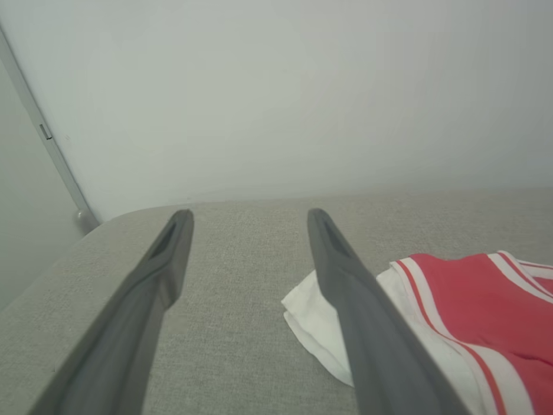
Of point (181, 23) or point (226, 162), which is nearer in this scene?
point (181, 23)

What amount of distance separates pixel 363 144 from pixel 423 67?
155 mm

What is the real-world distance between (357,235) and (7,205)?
667mm

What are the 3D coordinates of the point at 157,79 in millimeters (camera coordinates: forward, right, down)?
(536, -231, -247)

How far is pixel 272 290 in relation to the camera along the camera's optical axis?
0.850ft

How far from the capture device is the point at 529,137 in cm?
49.8

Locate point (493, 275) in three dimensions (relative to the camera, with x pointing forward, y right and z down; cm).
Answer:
(23.3, 17.0, 5.3)

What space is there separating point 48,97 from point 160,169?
286mm

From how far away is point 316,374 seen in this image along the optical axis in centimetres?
19.2

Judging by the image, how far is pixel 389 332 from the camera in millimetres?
64

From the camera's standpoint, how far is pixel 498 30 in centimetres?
42.6

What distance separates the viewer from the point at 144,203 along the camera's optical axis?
70.5 cm

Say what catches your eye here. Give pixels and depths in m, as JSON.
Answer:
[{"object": "pale wall", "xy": [298, 82], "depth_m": 0.506}]

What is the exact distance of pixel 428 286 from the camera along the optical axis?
23.1cm

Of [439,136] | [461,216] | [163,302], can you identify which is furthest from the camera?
[439,136]

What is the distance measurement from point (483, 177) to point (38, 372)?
2.252 ft

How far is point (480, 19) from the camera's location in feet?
1.384

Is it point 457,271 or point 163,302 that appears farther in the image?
point 457,271
